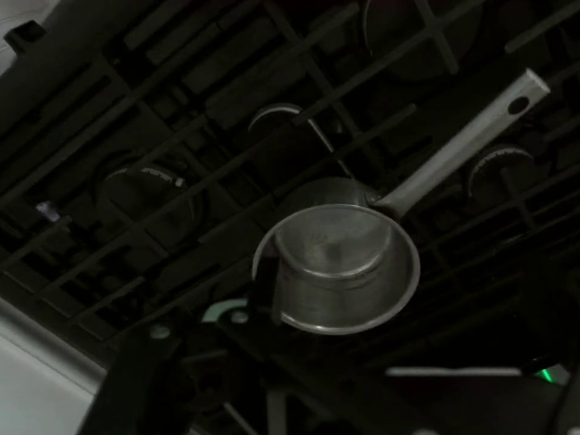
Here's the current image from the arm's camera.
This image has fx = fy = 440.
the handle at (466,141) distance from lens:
310 millimetres
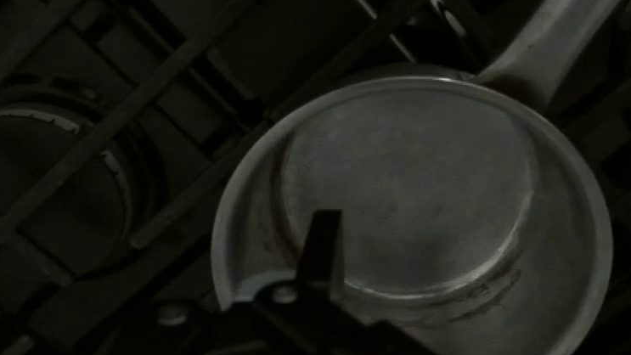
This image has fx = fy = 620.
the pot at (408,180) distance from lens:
308 millimetres
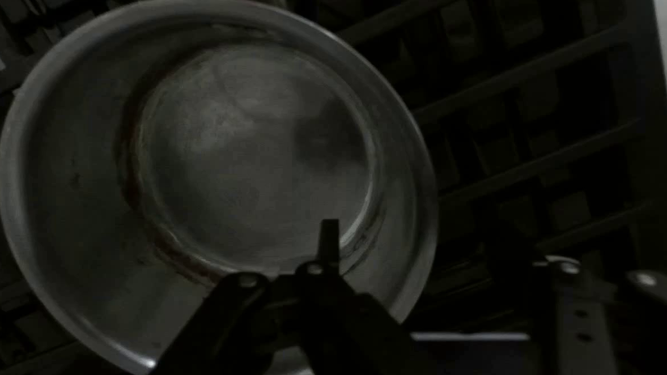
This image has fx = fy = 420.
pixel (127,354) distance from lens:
174 millimetres
